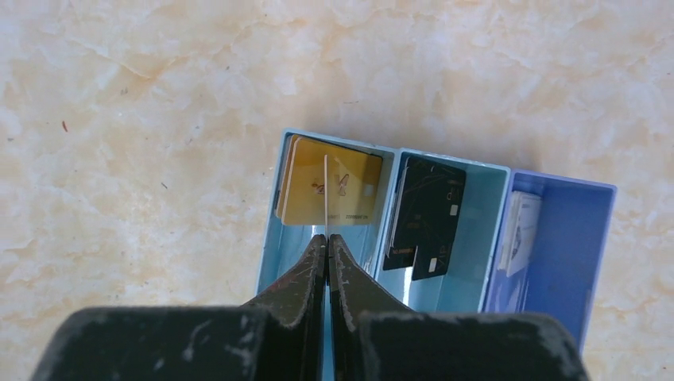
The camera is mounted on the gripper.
Tell me the distance from the viewpoint to pixel (103, 152). (Unit: centimeters) Answer in a sentence.
Answer:
That's 28.2cm.
Please report the distance between the lens and pixel (520, 279). (Unit: centimeters) Tell me briefly.
Answer:
Close to 29.7cm.
what is distance of pixel (633, 35) to the camera
(Unit: centimeters) Tell me briefly.
Answer:
Estimated at 29.1cm.
